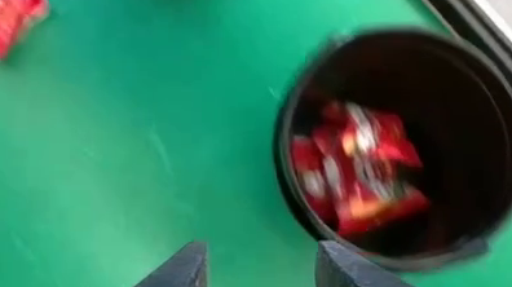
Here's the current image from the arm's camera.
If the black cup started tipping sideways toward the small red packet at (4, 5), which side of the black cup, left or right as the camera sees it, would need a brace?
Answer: Left
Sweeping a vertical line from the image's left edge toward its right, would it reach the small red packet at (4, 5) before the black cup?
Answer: Yes
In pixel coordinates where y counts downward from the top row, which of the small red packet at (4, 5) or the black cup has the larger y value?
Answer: The black cup
